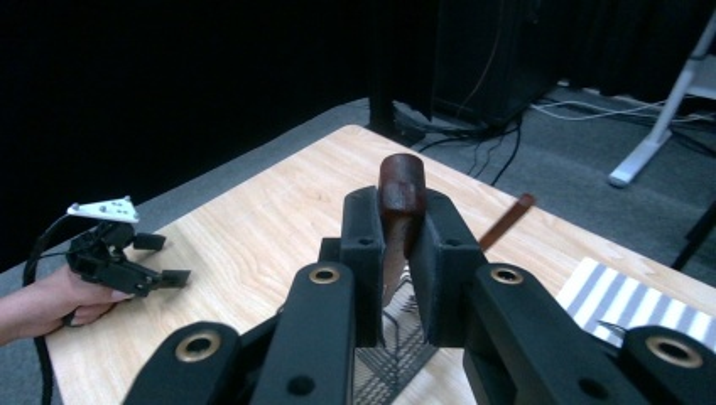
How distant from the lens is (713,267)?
1.138 m

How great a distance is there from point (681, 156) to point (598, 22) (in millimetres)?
742

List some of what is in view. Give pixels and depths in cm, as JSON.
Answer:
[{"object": "wooden-handled utensil", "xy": [401, 198], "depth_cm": 9.2}]

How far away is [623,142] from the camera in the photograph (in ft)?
5.475

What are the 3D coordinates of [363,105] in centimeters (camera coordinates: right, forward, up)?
(3.7, 207.4, 54.6)

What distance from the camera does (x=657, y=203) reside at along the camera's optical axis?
4.508 feet

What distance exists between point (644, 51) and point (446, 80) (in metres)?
0.961

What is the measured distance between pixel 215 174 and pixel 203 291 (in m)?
1.295

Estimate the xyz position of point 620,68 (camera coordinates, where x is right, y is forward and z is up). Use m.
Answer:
(1.317, 1.822, 0.670)

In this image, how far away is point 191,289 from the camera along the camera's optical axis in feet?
1.616

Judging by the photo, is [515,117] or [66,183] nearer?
[66,183]

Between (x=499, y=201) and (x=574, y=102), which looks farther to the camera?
(x=574, y=102)

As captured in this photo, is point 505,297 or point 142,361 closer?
point 505,297

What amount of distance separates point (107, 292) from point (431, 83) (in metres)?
1.261

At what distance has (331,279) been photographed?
0.228ft

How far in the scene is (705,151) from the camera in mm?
1558

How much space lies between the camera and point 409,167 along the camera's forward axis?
0.098 metres

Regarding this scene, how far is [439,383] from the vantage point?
0.372m
